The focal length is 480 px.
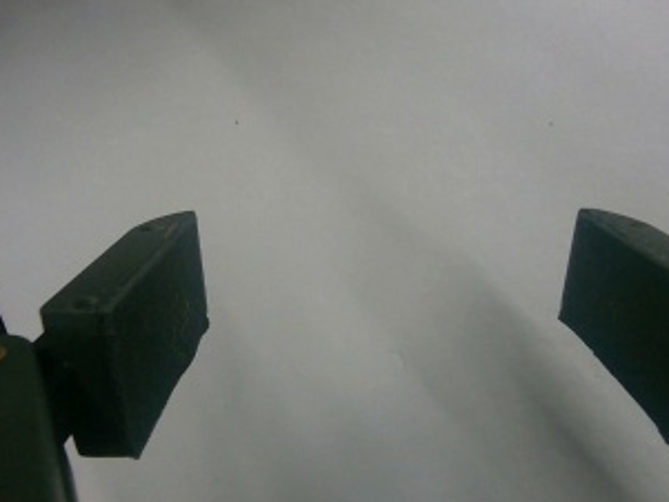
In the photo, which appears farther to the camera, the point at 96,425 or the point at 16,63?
the point at 16,63

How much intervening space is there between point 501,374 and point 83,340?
10.2cm

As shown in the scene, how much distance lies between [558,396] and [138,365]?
0.335 feet

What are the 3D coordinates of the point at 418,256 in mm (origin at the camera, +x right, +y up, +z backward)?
(26, -2, -148)

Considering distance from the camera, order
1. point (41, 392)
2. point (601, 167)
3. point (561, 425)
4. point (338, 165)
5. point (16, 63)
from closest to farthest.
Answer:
point (41, 392), point (561, 425), point (601, 167), point (338, 165), point (16, 63)

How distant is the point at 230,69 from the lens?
199mm

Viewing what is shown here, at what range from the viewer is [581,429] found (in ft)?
0.39

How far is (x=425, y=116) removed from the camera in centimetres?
16.6

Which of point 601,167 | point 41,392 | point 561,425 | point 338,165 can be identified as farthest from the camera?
point 338,165

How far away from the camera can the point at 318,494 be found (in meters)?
0.13

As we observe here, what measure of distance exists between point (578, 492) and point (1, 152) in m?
0.25

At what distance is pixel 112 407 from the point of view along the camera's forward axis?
73mm

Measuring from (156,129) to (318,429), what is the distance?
13.5 centimetres

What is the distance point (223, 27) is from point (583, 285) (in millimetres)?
188

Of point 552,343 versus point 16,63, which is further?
point 16,63

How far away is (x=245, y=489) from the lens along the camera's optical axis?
0.14m

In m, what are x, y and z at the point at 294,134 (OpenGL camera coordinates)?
(-0.015, 0.043, -0.178)

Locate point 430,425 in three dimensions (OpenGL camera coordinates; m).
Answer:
(0.026, -0.047, -0.129)

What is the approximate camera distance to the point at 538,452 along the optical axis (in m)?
0.12

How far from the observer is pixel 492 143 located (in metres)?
0.16

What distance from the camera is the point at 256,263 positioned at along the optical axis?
162 millimetres

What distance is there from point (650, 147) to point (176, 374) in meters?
0.14

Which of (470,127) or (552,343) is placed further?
(470,127)
